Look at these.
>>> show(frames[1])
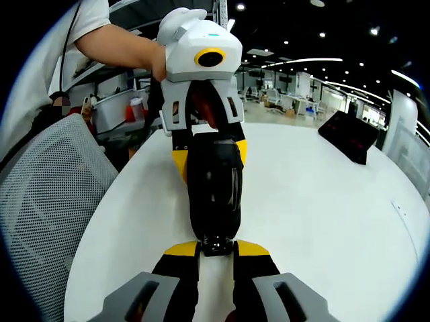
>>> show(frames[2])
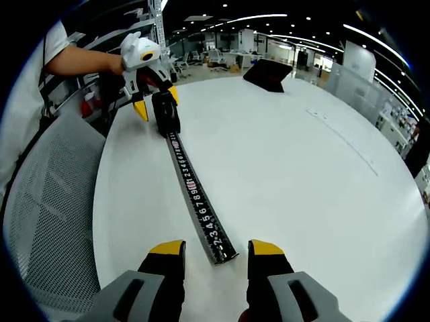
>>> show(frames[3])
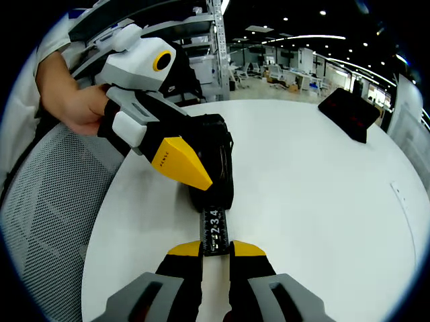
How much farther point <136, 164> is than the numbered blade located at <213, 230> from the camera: 5 in.
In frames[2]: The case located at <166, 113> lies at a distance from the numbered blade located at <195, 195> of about 7 in.
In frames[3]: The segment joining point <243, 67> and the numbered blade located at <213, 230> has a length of 236 in.
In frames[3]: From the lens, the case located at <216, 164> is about 5 in away.
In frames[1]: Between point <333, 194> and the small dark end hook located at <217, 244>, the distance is 8 in.
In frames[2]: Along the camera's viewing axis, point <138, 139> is 12 in out.
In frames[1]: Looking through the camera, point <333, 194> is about 7 in away.
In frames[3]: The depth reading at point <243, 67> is 173 in.
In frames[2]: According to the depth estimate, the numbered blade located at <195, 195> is 7 in from the camera.
